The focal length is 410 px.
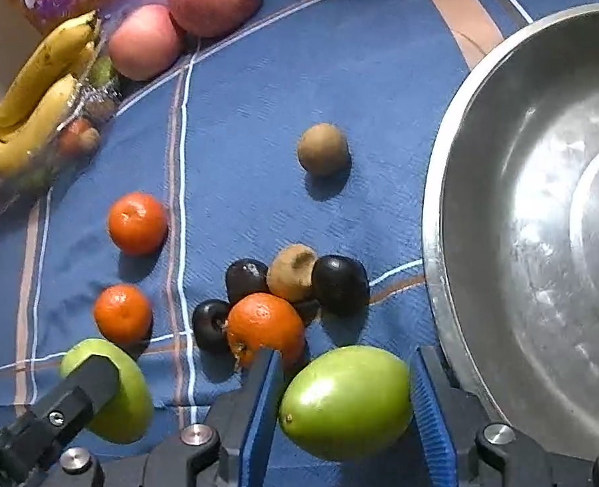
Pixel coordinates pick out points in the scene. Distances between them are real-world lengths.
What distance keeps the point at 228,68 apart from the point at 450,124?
193 mm

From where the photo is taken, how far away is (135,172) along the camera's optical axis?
296mm

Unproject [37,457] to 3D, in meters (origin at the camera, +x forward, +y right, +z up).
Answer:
(0.090, -0.079, -0.061)

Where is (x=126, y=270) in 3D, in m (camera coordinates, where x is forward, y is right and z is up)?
(0.265, -0.120, -0.018)

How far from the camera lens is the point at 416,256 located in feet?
0.552

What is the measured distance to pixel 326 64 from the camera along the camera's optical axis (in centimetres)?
23.6

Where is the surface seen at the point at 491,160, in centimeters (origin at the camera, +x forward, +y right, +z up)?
(15.7, 8.1, 3.6)

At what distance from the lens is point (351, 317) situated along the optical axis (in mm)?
178

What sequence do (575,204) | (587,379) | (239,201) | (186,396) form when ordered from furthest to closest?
1. (239,201)
2. (186,396)
3. (575,204)
4. (587,379)

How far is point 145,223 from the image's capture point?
23.9 centimetres

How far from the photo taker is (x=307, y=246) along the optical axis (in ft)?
0.613

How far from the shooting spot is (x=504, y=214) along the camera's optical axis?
0.157m

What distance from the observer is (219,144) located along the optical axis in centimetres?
25.8

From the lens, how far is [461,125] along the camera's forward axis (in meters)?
0.151

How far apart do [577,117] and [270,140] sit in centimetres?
16.9

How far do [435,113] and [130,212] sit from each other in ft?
0.606

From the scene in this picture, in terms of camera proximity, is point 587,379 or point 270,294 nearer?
point 587,379

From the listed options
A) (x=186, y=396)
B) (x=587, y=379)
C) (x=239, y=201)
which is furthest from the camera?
(x=239, y=201)

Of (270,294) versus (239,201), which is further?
(239,201)

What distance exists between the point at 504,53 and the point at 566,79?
37 millimetres

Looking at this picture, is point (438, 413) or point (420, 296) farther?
point (420, 296)

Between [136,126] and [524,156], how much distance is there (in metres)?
0.294

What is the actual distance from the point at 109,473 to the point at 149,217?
0.190 m
